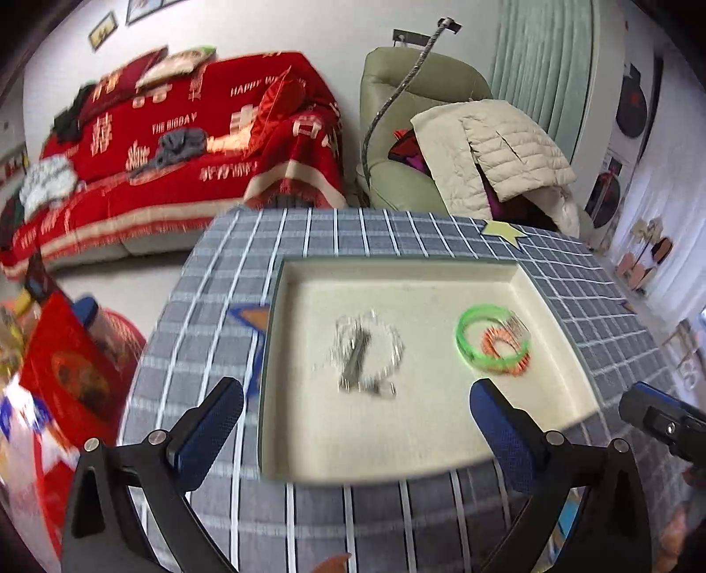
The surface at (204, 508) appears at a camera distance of 5.0in.
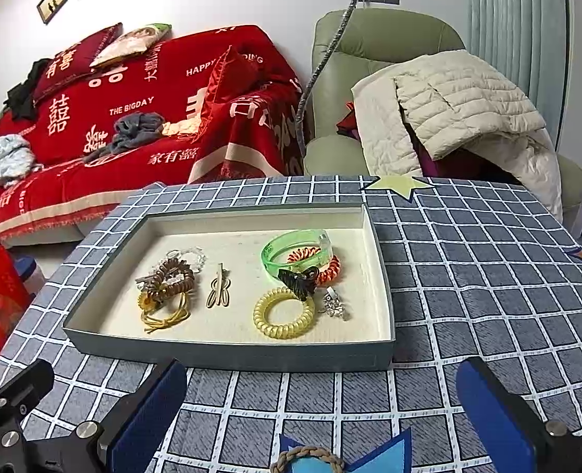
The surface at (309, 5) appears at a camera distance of 56.9in.
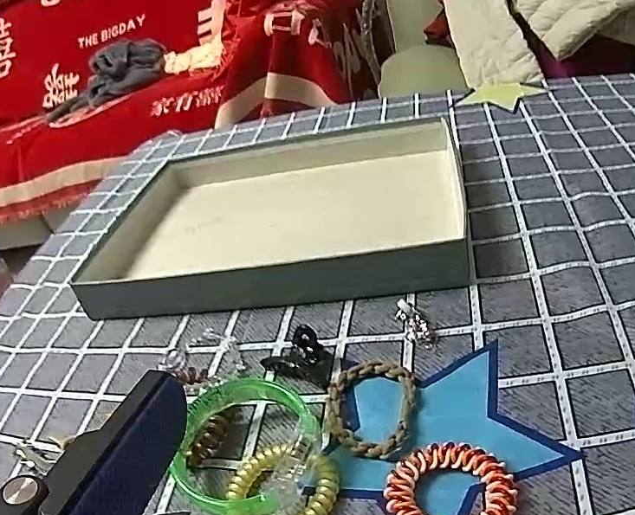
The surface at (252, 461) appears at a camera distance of 9.7in.
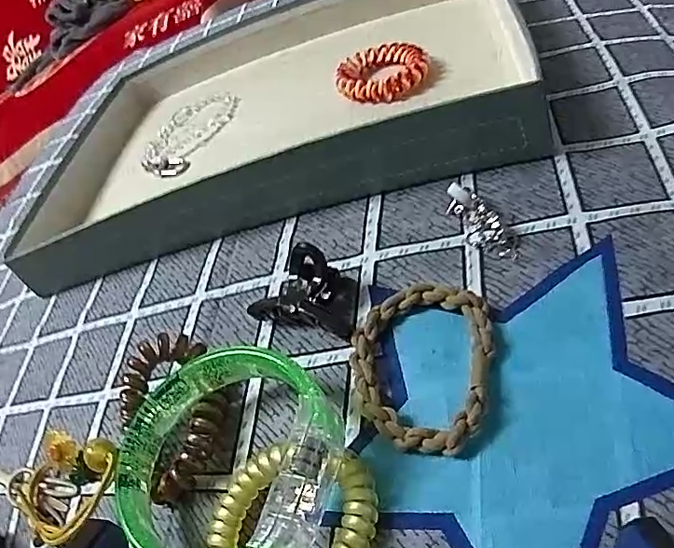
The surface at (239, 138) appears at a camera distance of 12.9in.
